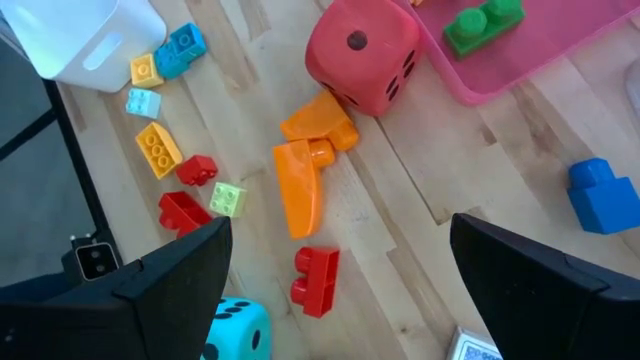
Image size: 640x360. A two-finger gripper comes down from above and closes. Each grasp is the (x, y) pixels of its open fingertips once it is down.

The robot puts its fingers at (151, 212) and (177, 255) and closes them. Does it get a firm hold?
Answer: No

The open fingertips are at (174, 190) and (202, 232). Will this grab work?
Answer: Yes

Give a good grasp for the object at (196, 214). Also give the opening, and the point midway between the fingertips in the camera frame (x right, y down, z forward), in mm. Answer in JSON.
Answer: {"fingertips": [[171, 234], [200, 197]], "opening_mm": 59, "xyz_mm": [-159, 43, 385]}

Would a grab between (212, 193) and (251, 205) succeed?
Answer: Yes

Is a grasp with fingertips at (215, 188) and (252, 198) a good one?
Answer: Yes

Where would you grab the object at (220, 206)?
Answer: [[221, 225], [241, 172]]

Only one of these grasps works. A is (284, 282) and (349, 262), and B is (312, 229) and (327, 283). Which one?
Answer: A

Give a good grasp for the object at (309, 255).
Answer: [[290, 271], [345, 282]]

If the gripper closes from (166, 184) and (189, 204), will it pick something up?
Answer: No

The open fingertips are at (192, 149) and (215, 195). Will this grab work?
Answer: Yes

